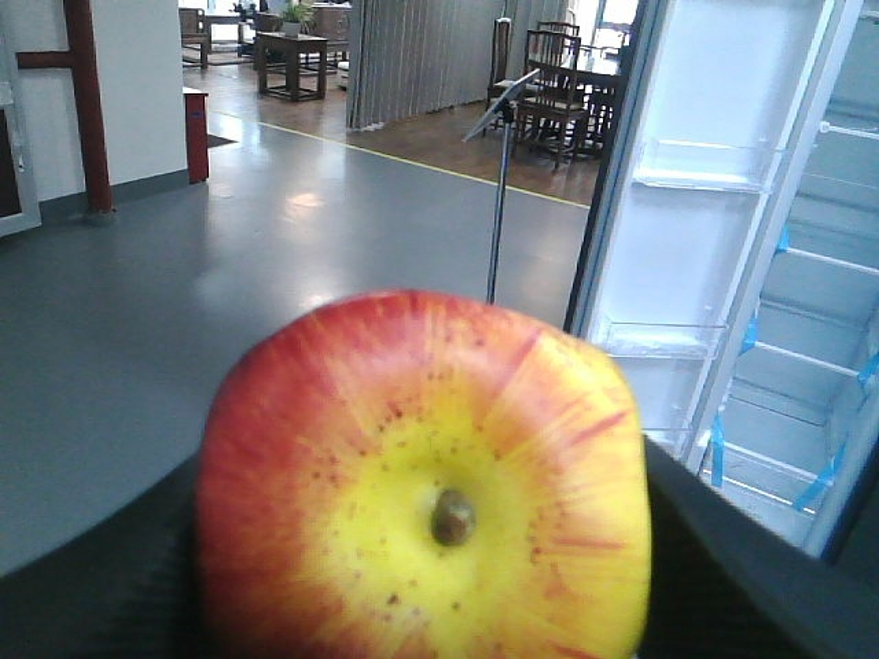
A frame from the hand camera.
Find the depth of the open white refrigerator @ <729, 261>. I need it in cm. 146.5 centimeters
